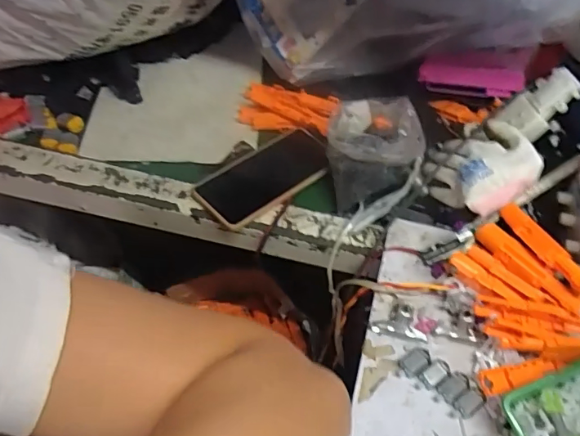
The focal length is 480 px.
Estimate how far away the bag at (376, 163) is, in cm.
56.0
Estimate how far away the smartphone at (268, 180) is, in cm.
58.1
